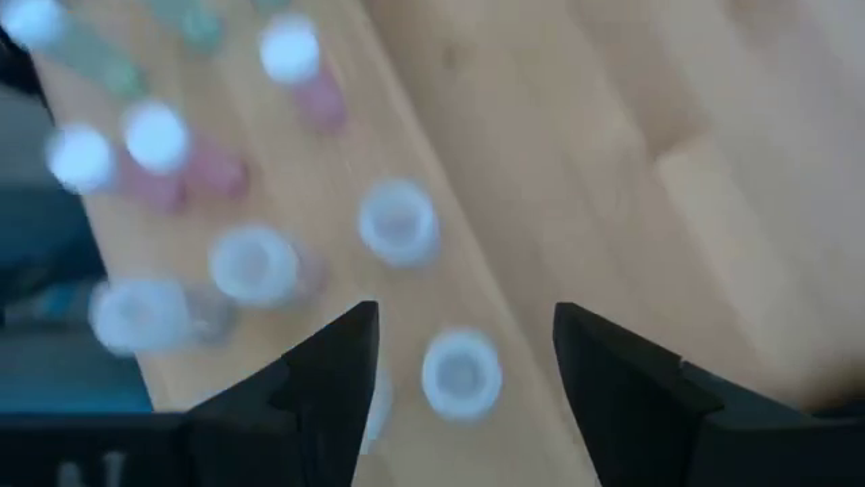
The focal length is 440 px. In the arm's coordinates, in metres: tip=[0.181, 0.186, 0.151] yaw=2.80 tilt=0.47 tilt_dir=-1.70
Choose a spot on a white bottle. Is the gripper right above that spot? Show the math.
White bottle: pixel (398, 218)
Going straight down, the gripper lands at: (476, 303)
Error right in the picture: about -0.032 m
Error up in the picture: about 0.036 m
Picture right, in the arm's axes = (cos(yaw), sin(yaw)) = (cos(2.80), sin(2.80)) = (-0.942, 0.335)
Picture up, in the arm's axes = (-sin(yaw), cos(yaw)) = (-0.335, -0.942)
Move = error right * picture right + error up * picture up = -0.032 * (-0.942, 0.335) + 0.036 * (-0.335, -0.942) = (0.018, -0.045) m
Target = tip + move = (0.181, 0.186) + (0.018, -0.045) = (0.199, 0.141) m
Distance to move = sqrt(0.018^2 + (-0.045)^2) = 0.048 m
Lined up (within 0.02 m)? 0.048 >= 0.02, so no
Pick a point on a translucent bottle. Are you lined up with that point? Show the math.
Translucent bottle: pixel (46, 31)
Going straight down, the gripper lands at: (476, 303)
Error right in the picture: about -0.197 m
Error up in the picture: about 0.124 m
Picture right, in the arm's axes = (cos(yaw), sin(yaw)) = (cos(2.80), sin(2.80)) = (-0.942, 0.335)
Picture up, in the arm's axes = (-sin(yaw), cos(yaw)) = (-0.335, -0.942)
Move = error right * picture right + error up * picture up = -0.197 * (-0.942, 0.335) + 0.124 * (-0.335, -0.942) = (0.144, -0.183) m
Target = tip + move = (0.181, 0.186) + (0.144, -0.183) = (0.325, 0.003) m
Distance to move = sqrt(0.144^2 + (-0.183)^2) = 0.233 m
Lined up (within 0.02 m)? 0.233 >= 0.02, so no
